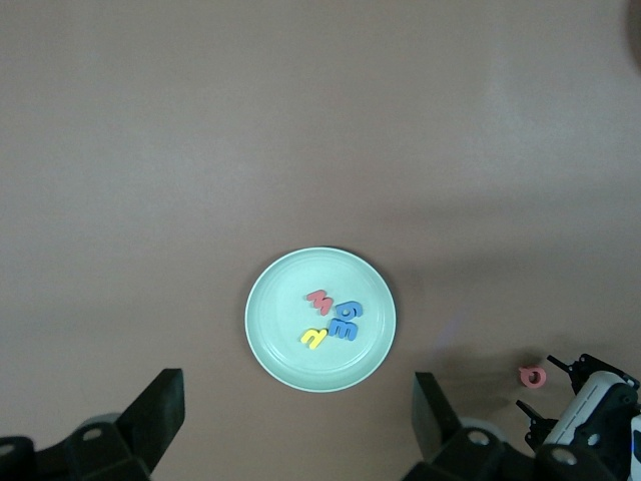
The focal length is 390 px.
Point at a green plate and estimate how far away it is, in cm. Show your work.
Position in the image: (278, 313)
Edges: (245, 319), (395, 319)
Span in pixels = 395 − 245 = 150 px
Physical span ≈ 19.9 cm
Distance from the camera = focal length × physical span ÷ span in pixels = 390 × 19.9 ÷ 150 = 51.7 cm
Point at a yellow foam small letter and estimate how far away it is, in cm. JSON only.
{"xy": [318, 335], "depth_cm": 53.3}
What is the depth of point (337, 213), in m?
0.52
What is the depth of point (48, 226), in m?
0.52
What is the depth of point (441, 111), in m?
0.50
